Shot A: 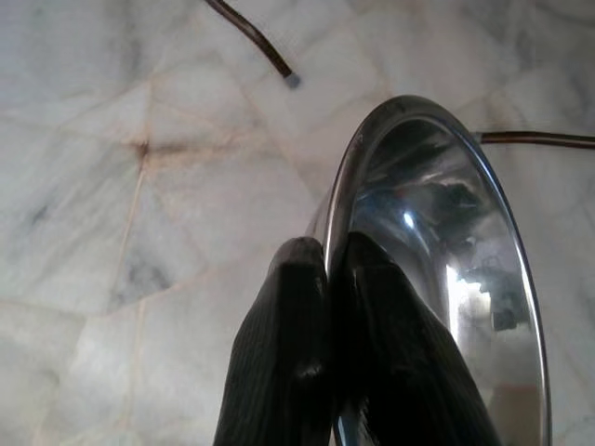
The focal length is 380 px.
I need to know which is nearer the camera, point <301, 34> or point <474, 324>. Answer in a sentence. Point <474, 324> is closest.
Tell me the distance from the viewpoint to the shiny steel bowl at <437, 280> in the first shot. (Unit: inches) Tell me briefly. Maybe 7.6 inches.
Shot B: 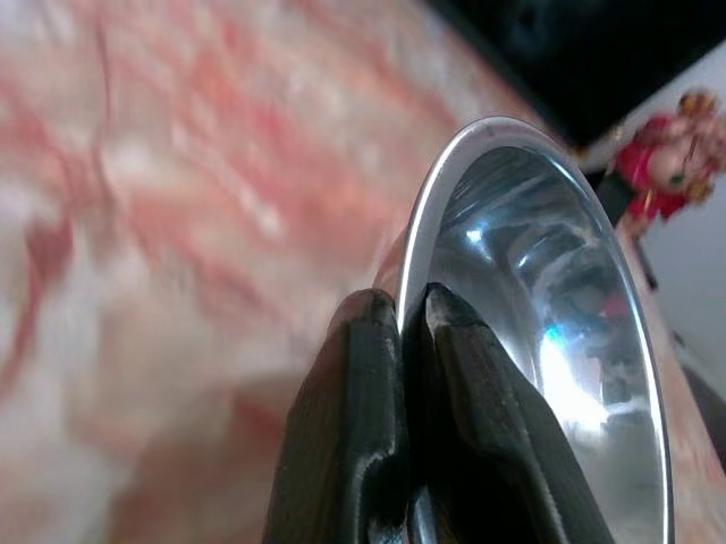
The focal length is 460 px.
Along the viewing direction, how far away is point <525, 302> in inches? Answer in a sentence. Point <525, 302> sits about 7.3 inches away.
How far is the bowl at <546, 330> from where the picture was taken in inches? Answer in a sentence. That's 7.4 inches.
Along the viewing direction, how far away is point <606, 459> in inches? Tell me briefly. 6.9 inches or so.
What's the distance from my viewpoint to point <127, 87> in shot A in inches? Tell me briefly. 29.3 inches.
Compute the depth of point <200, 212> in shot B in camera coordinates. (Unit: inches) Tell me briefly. 8.3 inches, roughly.
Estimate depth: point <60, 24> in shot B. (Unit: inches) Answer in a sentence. Its depth is about 8.3 inches.
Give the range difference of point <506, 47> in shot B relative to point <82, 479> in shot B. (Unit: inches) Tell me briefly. Around 29.1 inches deeper.
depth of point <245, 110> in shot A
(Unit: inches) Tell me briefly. 29.1 inches from the camera.
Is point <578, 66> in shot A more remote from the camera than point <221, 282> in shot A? yes
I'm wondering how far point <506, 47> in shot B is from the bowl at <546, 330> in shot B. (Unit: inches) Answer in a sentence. That's roughly 33.0 inches.
